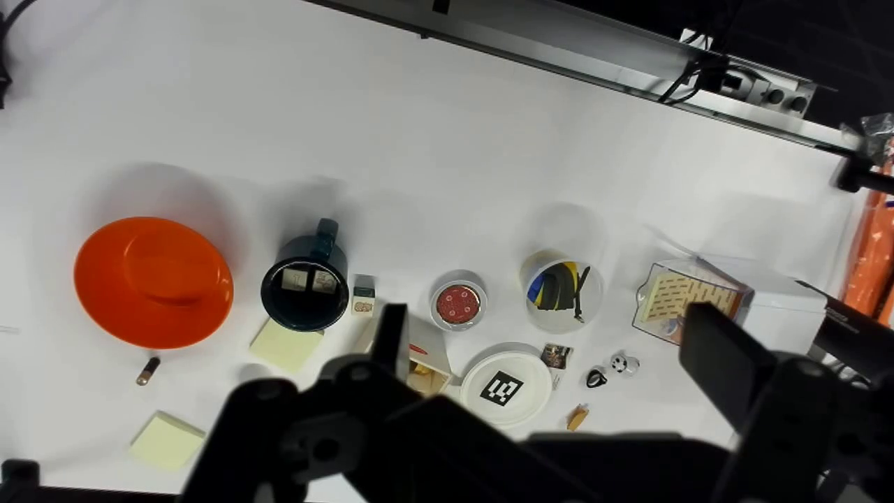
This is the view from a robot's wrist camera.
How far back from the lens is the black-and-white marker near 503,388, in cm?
The camera is 83.7 centimetres from the black-and-white marker near 503,388.
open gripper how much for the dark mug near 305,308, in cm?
Somewhere near 9.9 centimetres.
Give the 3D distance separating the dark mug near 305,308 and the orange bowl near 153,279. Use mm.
~203 millimetres
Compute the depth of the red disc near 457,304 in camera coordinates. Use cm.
The camera is 75.7 centimetres from the red disc near 457,304.
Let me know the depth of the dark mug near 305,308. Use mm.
664 millimetres, roughly.
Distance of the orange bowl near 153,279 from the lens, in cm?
The orange bowl near 153,279 sits about 66.8 centimetres away.
